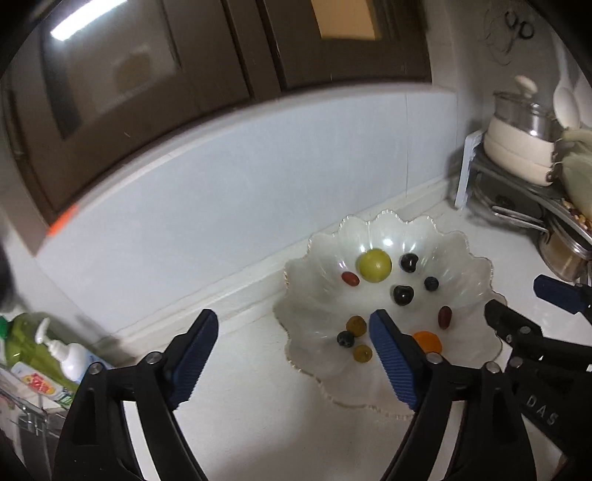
Measured side to side, is the yellow-green fruit at pixel 374,266 larger than 100mm? Yes or no?
No.

